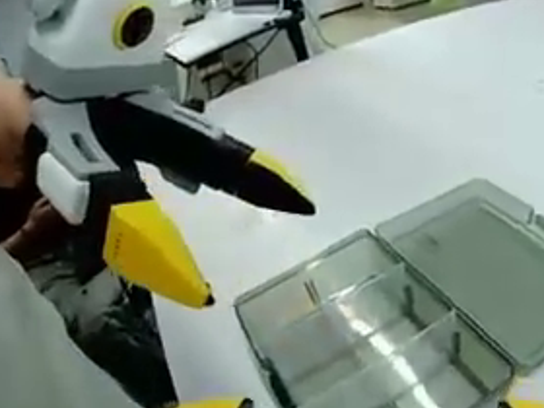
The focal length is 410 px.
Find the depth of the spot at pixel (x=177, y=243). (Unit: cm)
14.0 cm
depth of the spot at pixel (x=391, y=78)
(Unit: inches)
25.5 in
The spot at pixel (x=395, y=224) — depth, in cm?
31.2 cm
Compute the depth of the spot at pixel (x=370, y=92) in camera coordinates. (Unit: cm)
62.9 cm
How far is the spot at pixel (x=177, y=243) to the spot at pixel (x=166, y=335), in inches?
9.7 in
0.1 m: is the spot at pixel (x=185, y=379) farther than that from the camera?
Yes
